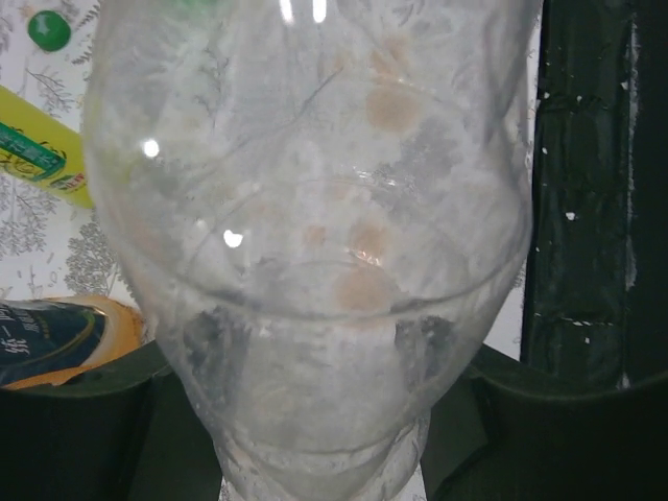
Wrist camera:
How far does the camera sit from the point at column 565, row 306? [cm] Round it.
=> 29 cm
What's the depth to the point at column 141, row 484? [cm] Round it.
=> 7 cm
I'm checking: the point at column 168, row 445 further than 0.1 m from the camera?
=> no
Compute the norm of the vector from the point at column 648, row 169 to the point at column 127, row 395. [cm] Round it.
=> 37 cm
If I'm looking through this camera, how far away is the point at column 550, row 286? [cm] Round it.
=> 29 cm
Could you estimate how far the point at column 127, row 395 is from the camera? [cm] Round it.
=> 6 cm
